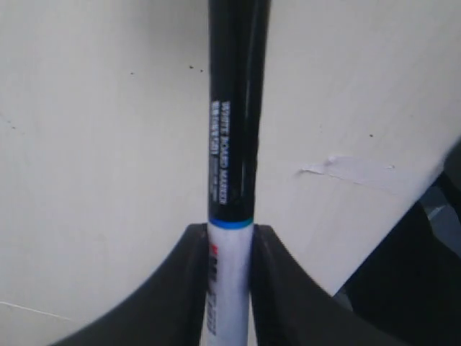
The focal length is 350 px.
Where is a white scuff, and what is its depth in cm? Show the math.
Pixel: (349, 169)
Endpoints: (323, 162), (416, 185)
Apparent size = sqrt((416 - 323)**2 + (185 - 162)**2) = 96 px
Actual size ~ 6.0 cm
Distance = focal length * actual size / apparent size = 350 * 6.0 / 96 = 21.9 cm
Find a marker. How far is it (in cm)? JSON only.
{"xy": [238, 21], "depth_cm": 8.4}
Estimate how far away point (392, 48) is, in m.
0.17
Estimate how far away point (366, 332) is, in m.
0.06
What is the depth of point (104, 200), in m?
0.27
